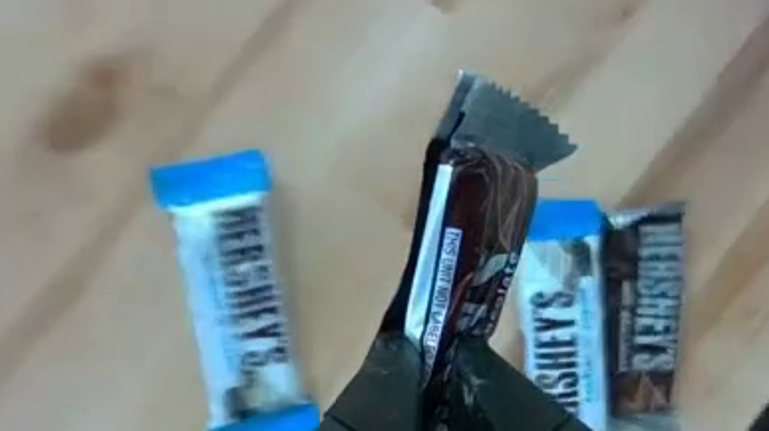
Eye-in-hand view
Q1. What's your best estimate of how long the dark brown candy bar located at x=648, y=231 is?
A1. 7.5 centimeters.

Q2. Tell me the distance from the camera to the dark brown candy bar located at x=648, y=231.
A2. 22.8 centimeters.

